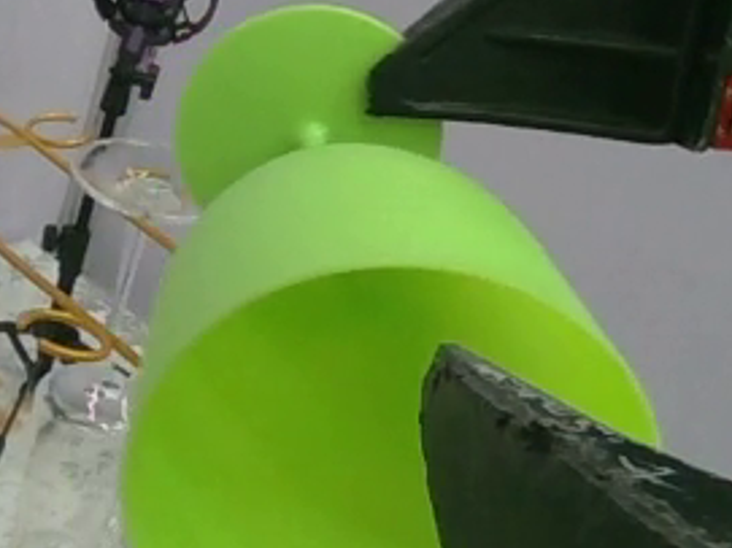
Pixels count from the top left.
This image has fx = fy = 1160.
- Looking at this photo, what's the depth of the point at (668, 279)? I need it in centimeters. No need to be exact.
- about 95 centimeters
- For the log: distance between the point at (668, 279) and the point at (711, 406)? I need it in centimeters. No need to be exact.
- about 10 centimeters
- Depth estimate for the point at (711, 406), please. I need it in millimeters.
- about 948 millimeters
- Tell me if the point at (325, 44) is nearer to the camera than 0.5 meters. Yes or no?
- yes
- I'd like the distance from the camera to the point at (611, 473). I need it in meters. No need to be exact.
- about 0.10 meters
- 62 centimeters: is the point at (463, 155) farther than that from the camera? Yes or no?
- yes
